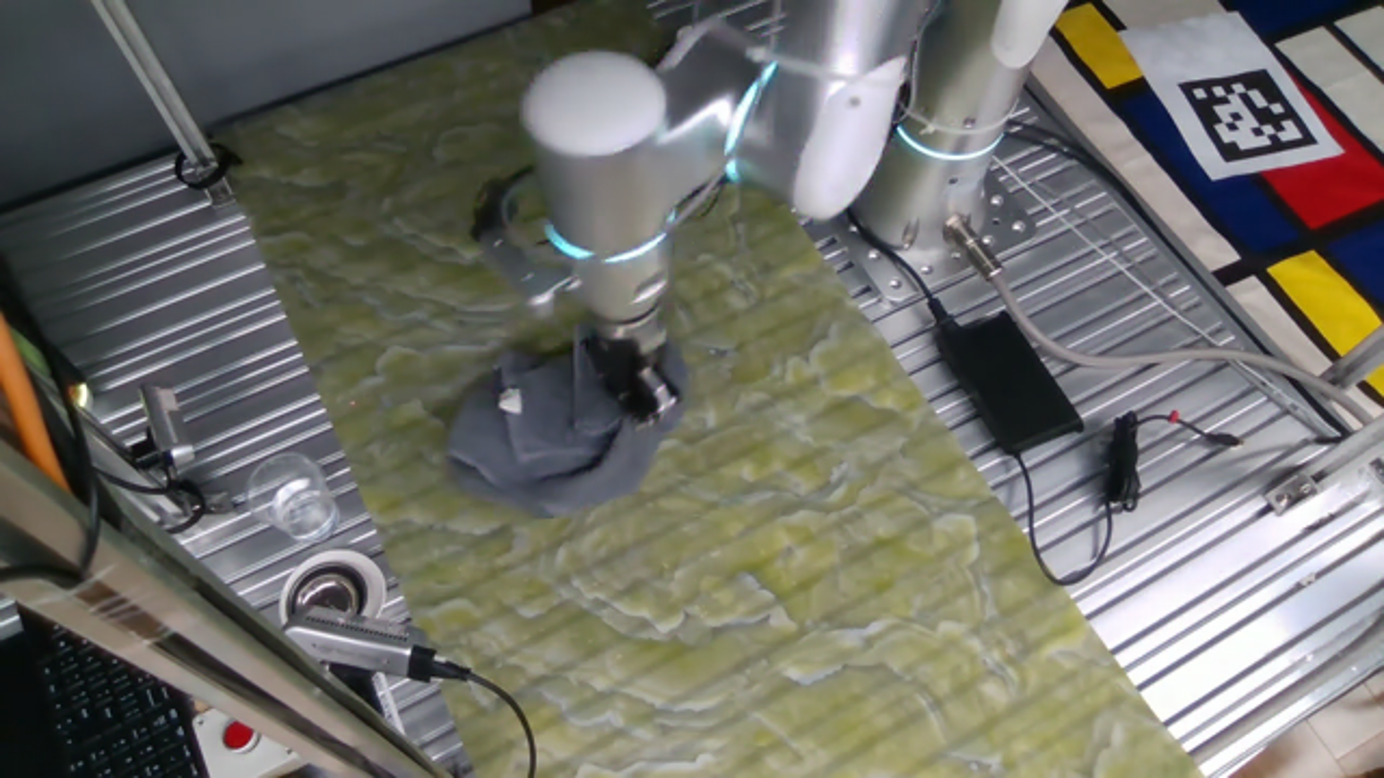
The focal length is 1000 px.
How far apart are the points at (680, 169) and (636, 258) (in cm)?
8.1
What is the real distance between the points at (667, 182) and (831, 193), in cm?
11.8
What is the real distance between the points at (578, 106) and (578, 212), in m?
0.096
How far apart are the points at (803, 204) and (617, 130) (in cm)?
15.0
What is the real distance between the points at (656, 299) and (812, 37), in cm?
24.7
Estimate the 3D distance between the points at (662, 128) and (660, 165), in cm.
3.1
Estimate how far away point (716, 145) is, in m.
0.718
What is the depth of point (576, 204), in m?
0.705
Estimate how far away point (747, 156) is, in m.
0.722
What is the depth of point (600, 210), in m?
0.707
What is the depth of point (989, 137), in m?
1.064
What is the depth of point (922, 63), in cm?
101.3
